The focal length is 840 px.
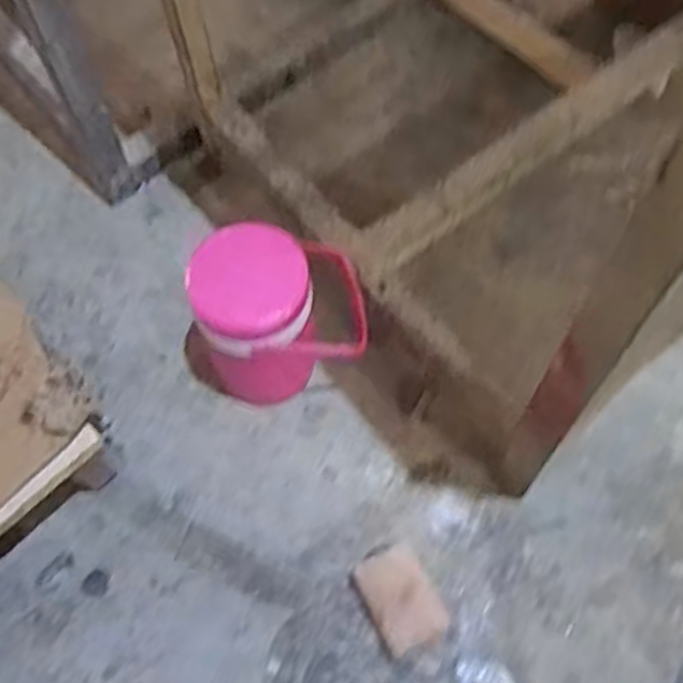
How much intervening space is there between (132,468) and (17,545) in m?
0.130

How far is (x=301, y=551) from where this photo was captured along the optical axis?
836 mm

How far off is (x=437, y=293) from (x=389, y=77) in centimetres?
31.6

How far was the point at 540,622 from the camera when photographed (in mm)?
800

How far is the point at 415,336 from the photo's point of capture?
80.7 centimetres

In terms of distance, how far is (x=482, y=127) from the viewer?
1.056 meters

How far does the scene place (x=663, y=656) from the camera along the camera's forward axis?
784 millimetres

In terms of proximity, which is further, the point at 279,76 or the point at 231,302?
the point at 279,76

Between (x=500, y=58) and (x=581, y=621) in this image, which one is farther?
(x=500, y=58)

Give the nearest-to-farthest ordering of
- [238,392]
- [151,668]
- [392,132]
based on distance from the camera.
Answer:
[151,668] → [238,392] → [392,132]

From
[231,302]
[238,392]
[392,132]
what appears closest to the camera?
[231,302]

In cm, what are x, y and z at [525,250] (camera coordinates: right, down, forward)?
(21.1, -10.5, 95.4)

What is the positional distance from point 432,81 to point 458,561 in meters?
0.611

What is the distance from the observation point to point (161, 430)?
0.894 m

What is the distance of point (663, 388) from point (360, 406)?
0.318 meters

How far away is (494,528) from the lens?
2.741 ft

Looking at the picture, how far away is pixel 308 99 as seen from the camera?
1049 mm

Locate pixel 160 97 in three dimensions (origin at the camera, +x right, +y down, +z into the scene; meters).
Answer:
(-0.231, -0.313, 1.058)

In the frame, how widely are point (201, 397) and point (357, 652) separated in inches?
11.80

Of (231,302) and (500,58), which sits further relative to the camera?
(500,58)

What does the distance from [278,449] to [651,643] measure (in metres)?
0.399

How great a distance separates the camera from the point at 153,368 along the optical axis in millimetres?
921

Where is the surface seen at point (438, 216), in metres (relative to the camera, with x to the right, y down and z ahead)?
(0.101, -0.131, 0.869)
